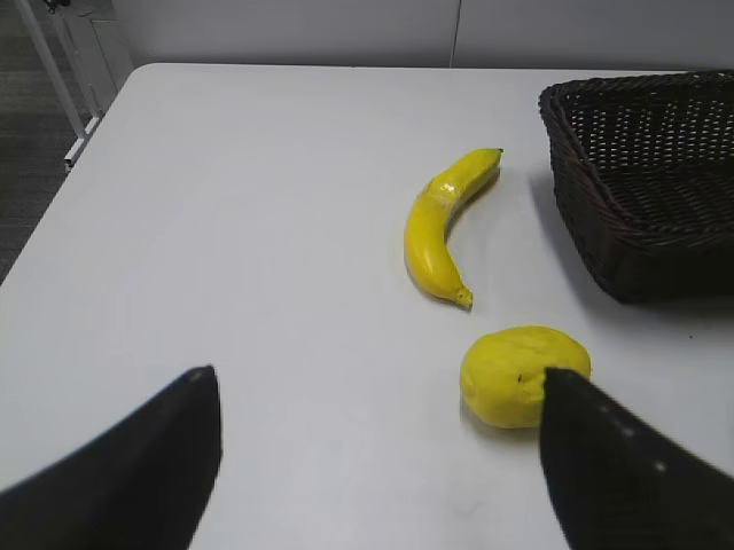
Is the lemon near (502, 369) most distant from the right or left edge of the photo?
left
Would turning the camera right swing it away from or toward the lemon?
toward
